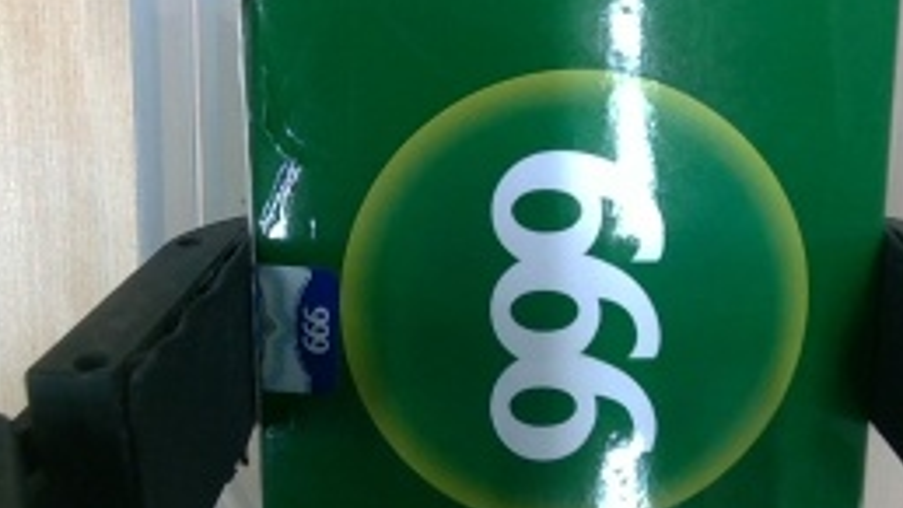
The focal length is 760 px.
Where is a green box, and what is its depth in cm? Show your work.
Position in the image: (565, 282)
Opposite edges: (260, 278), (873, 278)
Span in the image = 873 - 260 = 613 px
Real span ≈ 6.9 cm
Distance = focal length · real span / span in the image = 760 · 6.9 / 613 = 8.6 cm
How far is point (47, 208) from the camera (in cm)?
19.0
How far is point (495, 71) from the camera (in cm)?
8.0
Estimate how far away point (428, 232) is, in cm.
8.3
